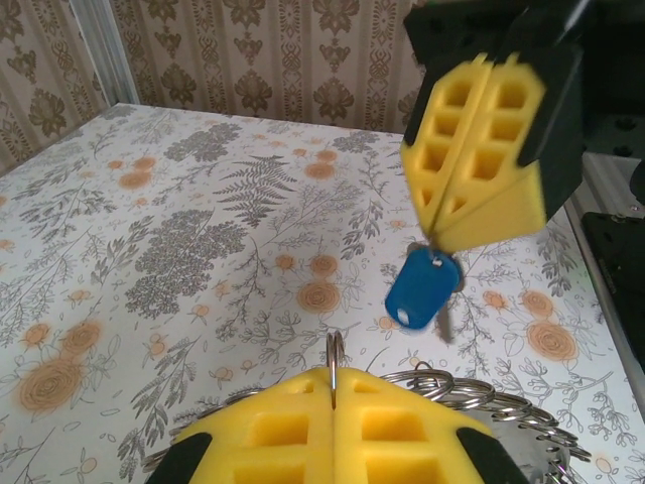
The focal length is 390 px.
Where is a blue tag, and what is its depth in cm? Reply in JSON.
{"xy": [422, 288], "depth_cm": 14.7}
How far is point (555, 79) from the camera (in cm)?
11.9
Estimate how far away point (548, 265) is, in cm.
39.7
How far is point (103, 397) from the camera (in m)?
0.29
